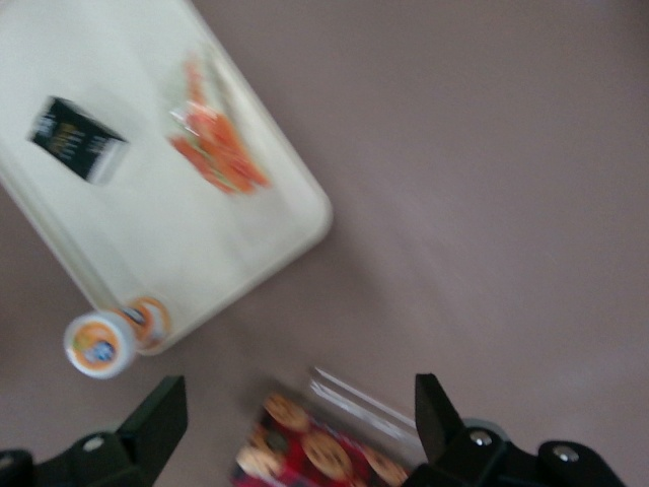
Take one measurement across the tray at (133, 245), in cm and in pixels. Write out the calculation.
Physical size ≈ 27.2 cm
Edges: (26, 215), (235, 69)
Apparent size = √((235 - 26)² + (215 - 69)²) = 255 px
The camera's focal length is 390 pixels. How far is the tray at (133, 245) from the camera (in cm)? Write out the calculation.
Distance = focal length × physical size / apparent size = 390 × 27.2 / 255 = 41.6 cm
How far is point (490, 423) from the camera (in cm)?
39.0
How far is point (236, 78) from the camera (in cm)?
38.5
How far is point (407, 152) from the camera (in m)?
0.381
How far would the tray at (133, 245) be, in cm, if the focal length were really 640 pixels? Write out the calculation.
Distance = focal length × physical size / apparent size = 640 × 27.2 / 255 = 68.3 cm
